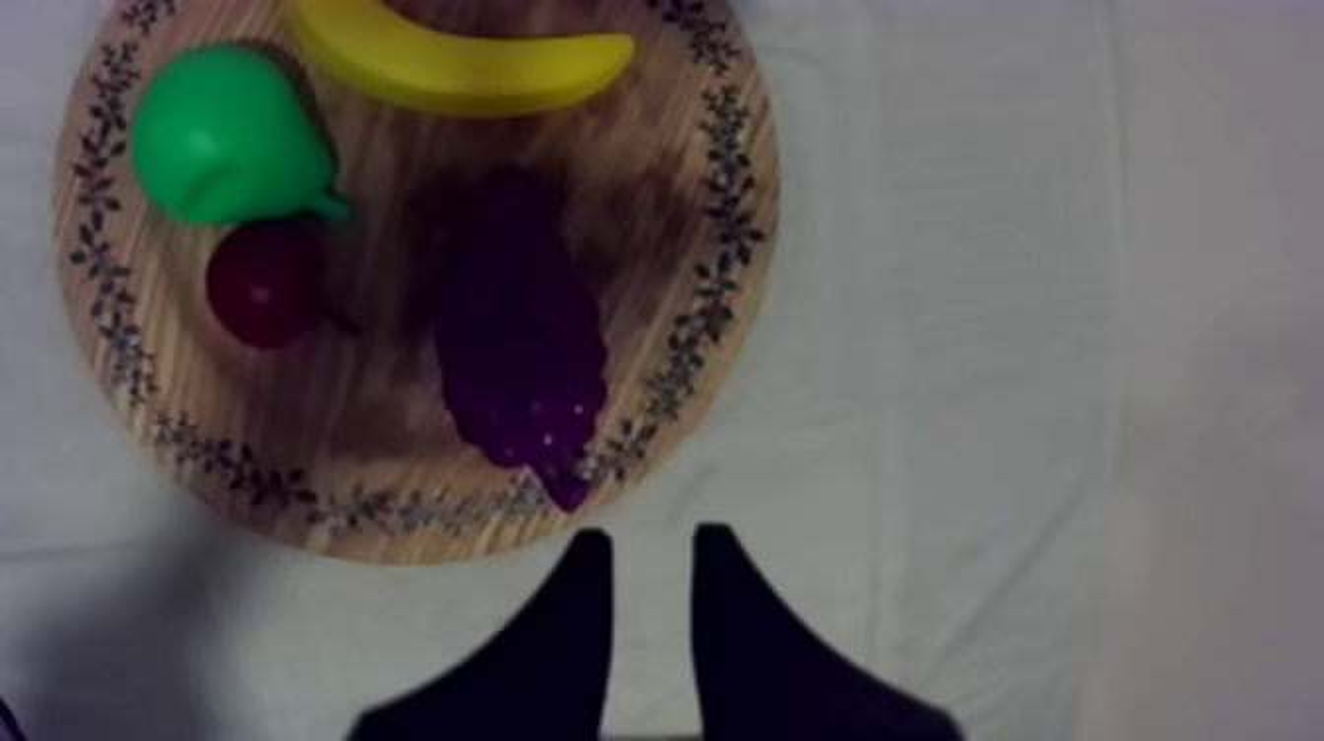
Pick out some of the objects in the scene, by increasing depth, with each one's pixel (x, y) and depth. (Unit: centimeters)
1. green toy pear: [223, 136], 20.5 cm
2. red toy cherry: [264, 280], 23.2 cm
3. yellow banana: [365, 44], 23.3 cm
4. purple grape bunch: [521, 347], 26.0 cm
5. round wooden board: [328, 444], 28.5 cm

